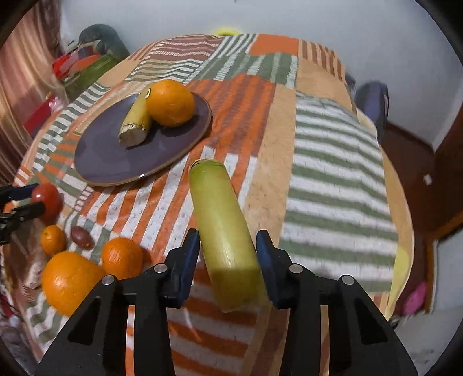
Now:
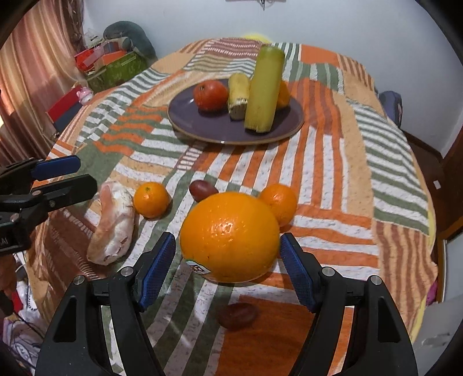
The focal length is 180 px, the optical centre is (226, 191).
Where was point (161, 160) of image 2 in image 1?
[68, 198]
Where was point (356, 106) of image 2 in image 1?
[307, 102]
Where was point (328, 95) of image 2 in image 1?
[268, 92]
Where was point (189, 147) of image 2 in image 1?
[86, 185]
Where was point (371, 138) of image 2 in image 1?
[313, 149]
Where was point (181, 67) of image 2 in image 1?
[123, 78]
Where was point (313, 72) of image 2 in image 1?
[254, 66]
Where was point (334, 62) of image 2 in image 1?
[292, 50]
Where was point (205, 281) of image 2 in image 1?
hidden
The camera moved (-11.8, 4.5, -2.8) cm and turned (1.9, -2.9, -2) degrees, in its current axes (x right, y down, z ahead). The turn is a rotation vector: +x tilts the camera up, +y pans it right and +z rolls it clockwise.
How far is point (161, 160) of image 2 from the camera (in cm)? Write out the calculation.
Match in image 1: (68, 198)
Lens distortion: too large to triangulate
Depth ≈ 20.1 cm
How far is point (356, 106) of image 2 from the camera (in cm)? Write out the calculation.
Match in image 1: (307, 102)
Lens distortion: too large to triangulate
Depth ≈ 24.9 cm
